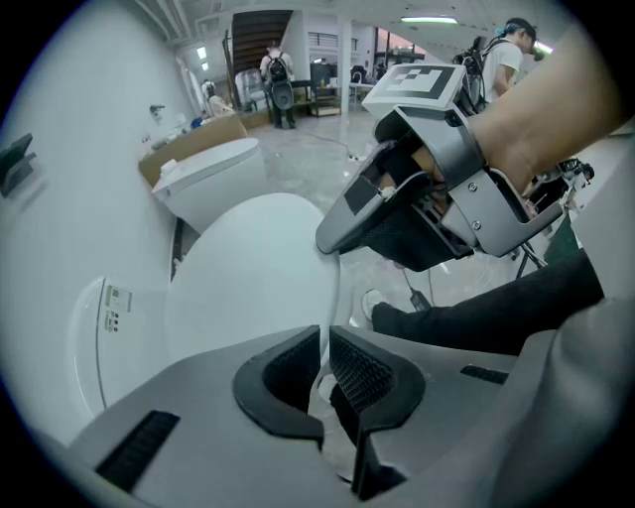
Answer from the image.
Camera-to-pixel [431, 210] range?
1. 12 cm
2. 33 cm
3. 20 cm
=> 1
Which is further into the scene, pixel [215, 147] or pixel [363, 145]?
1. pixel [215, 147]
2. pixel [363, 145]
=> 2
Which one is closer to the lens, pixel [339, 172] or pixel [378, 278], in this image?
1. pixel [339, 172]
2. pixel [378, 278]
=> 2
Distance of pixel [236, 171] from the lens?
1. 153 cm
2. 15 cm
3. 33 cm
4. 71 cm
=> 4
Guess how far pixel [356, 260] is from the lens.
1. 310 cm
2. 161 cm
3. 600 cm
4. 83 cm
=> 4
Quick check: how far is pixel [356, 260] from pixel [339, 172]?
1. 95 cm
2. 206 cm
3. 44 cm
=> 1
